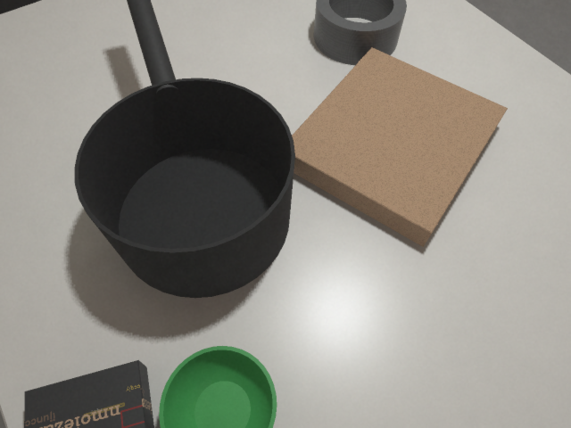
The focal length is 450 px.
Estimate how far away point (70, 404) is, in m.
0.322
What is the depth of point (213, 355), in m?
0.342
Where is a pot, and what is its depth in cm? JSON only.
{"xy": [188, 176], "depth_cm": 45.2}
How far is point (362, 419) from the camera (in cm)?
34.2
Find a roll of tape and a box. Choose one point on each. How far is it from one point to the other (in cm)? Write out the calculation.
Roll of tape: at (357, 36), depth ≈ 50.8 cm
Box: at (394, 143), depth ≈ 44.5 cm
Difference across the image ≈ 13.3 cm
Depth difference = 50.8 - 44.5 = 6.3 cm
Distance = √(difference across the image² + depth difference²) = √(13.3² + 6.3²) = 14.7 cm
